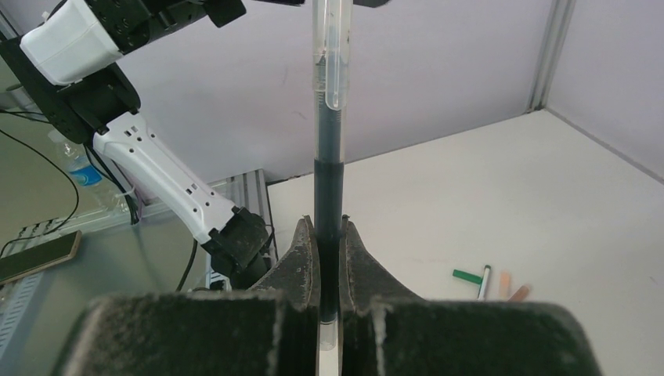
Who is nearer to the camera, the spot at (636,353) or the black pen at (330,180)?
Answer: the black pen at (330,180)
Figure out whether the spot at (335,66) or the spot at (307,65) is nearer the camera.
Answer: the spot at (335,66)
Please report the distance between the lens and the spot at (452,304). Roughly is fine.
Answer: 3 centimetres
